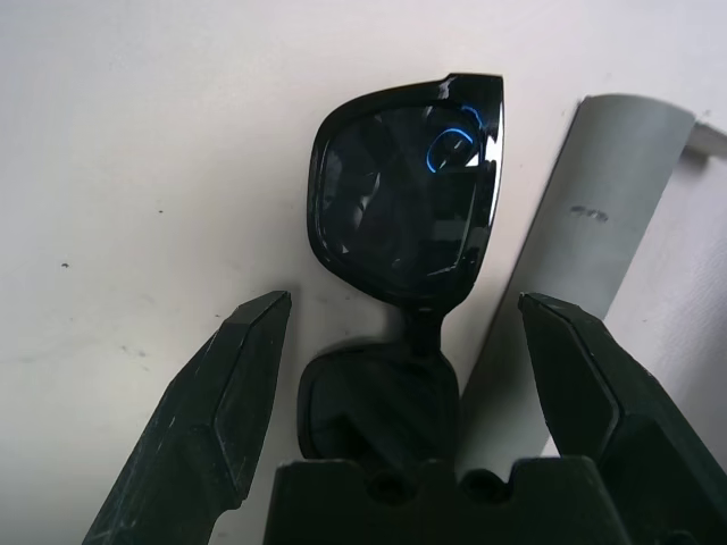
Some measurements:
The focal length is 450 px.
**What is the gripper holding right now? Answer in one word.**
Nothing

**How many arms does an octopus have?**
Eight arms

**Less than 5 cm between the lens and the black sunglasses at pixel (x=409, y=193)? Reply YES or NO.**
NO

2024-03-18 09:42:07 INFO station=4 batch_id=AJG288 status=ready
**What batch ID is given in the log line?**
The batch ID is AJG288.

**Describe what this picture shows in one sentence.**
A pair of glossy black sunglasses lies on a pale surface beside a grey strip, with the dark fingers of a gripper spread on either side.

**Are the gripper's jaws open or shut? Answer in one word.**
Open

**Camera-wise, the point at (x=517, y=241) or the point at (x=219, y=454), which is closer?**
The point at (x=219, y=454)

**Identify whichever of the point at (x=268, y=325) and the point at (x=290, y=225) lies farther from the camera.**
The point at (x=290, y=225)

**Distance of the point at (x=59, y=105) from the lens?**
11.3 cm

